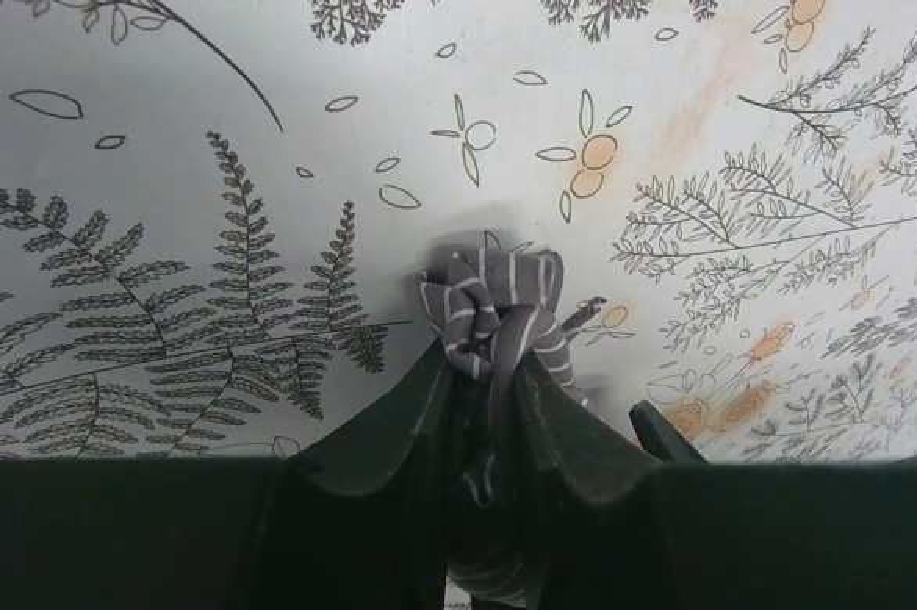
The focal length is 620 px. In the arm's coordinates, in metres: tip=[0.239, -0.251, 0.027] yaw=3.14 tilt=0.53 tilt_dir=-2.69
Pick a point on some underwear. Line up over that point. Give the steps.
Underwear: at (493, 307)
Going straight down, the gripper lands at: (463, 328)
Gap right in the image: about 0.002 m
Gap up in the image: about 0.015 m
Image right, in the arm's axes = (cos(yaw), sin(yaw)) = (cos(3.14), sin(3.14)) = (-1.000, 0.002)
Image up, in the arm's axes = (-sin(yaw), cos(yaw)) = (-0.002, -1.000)
Move = gap right * image right + gap up * image up = 0.002 * (-1.000, 0.002) + 0.015 * (-0.002, -1.000) = (-0.002, -0.015) m
Target = tip + move = (0.239, -0.251) + (-0.002, -0.015) = (0.237, -0.266) m
Distance to move = sqrt((-0.002)^2 + (-0.015)^2) = 0.015 m
Lined up already (within 0.02 m)? 0.015 < 0.02, so yes
